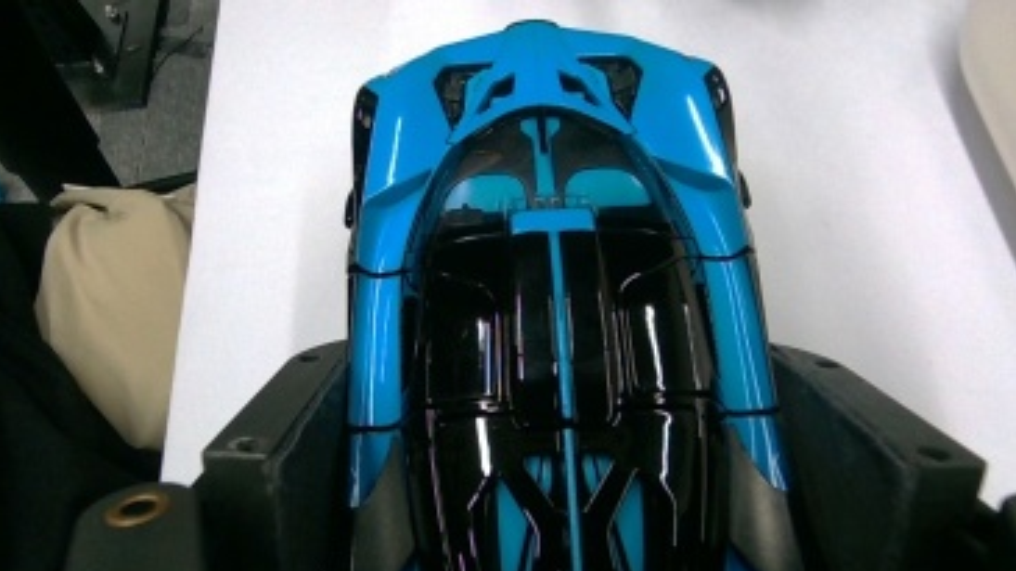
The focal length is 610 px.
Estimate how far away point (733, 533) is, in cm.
7.3
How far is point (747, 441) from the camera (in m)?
0.077
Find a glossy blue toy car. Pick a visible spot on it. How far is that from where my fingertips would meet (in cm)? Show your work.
Where the fingertips would meet: pixel (545, 369), depth ≈ 11.2 cm
Glossy blue toy car: pixel (560, 399), depth ≈ 7.7 cm
Forward = object depth − fingertip depth = 7.7 − 11.2 = -3.5 cm
Right of the fingertips ≈ -0.1 cm
Down from the fingertips ≈ 0.2 cm
Distance = √(forward² + right² + down²) = √((-3.5)² + (-0.1)² + 0.2²) = 3.5 cm
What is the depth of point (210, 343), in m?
0.146
